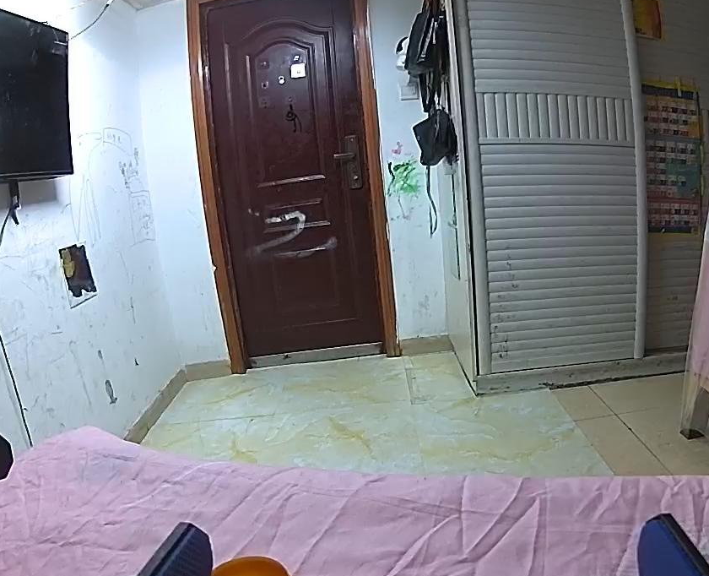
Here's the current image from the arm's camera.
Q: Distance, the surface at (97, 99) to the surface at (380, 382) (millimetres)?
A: 1810
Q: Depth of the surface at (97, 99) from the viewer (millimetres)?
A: 1929
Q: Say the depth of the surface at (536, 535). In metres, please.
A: 0.226
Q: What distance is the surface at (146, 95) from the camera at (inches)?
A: 93.9
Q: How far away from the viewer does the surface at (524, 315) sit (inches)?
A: 79.5
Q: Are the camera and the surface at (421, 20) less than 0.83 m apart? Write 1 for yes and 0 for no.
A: 0
